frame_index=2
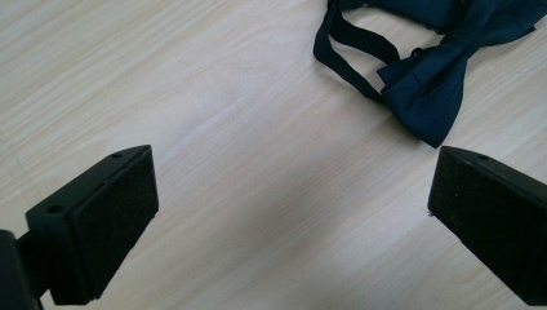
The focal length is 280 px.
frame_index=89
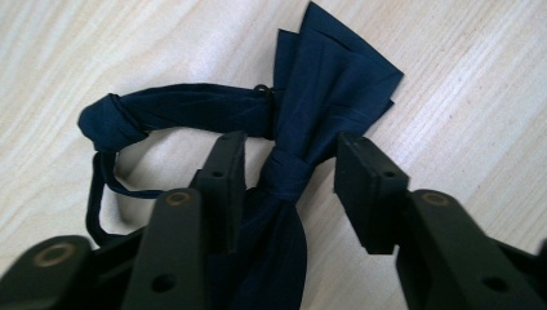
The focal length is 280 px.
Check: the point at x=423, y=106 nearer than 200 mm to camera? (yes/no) Yes.
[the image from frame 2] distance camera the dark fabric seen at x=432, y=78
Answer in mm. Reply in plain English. The range from the camera to the dark fabric seen at x=432, y=78 is 147 mm.
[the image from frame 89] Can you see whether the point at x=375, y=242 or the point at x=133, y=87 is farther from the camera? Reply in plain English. Of the two, the point at x=375, y=242 and the point at x=133, y=87, the farther is the point at x=133, y=87.
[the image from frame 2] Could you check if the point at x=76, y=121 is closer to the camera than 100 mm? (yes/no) No.
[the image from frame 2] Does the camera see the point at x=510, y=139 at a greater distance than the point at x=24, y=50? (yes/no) No.
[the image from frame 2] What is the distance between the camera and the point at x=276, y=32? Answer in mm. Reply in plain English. The z-distance from the camera to the point at x=276, y=32 is 180 mm.
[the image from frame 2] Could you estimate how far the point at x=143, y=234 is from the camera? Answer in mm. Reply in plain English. From where the picture was taken, the point at x=143, y=234 is about 167 mm away.
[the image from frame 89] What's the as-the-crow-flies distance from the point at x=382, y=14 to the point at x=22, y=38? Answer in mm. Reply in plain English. The straight-line distance between the point at x=382, y=14 and the point at x=22, y=38 is 161 mm.
